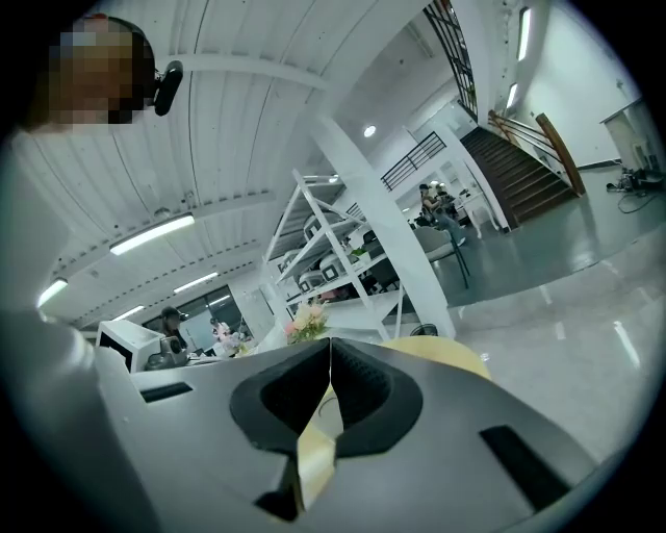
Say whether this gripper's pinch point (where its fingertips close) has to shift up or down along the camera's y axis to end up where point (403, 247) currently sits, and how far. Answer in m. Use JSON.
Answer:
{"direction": "up", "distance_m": 0.190}

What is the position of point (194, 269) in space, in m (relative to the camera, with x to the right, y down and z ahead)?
(-3.417, 0.145, 3.108)

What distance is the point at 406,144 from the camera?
5107 millimetres

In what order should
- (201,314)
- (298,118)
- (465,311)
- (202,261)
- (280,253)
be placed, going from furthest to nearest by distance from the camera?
(201,314) → (202,261) → (280,253) → (298,118) → (465,311)

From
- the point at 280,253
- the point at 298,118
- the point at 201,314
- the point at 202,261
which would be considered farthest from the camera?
the point at 201,314

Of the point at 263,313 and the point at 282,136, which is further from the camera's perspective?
the point at 263,313

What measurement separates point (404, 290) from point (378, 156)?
691.5 cm

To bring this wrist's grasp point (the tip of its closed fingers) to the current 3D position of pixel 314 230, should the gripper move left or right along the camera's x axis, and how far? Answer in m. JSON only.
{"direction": "left", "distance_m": 0.171}

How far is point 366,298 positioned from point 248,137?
2069 mm

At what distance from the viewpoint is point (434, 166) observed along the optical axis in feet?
14.970

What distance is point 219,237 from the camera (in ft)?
9.332

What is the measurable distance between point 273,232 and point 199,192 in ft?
7.960

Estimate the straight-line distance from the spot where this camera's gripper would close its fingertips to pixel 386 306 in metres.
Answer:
1.371

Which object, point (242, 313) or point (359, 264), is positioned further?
point (242, 313)

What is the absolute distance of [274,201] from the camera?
2.540m

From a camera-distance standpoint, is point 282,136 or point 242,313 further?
point 242,313

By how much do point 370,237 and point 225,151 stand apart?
238.0 cm

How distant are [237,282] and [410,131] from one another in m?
8.862

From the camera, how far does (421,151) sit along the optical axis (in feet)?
15.706

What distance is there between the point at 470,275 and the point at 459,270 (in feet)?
1.137

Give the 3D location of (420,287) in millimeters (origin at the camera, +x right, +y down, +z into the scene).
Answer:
(762, 215, 1263)

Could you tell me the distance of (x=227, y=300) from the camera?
4.662 meters

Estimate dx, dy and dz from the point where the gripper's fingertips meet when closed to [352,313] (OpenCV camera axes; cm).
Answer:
(21.1, 50.3, 156.5)

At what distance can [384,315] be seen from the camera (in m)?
1.196

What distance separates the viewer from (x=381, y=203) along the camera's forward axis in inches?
50.40

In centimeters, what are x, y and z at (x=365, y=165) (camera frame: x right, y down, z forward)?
(30.4, -93.1, 133.3)

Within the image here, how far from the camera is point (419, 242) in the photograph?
1.419 meters
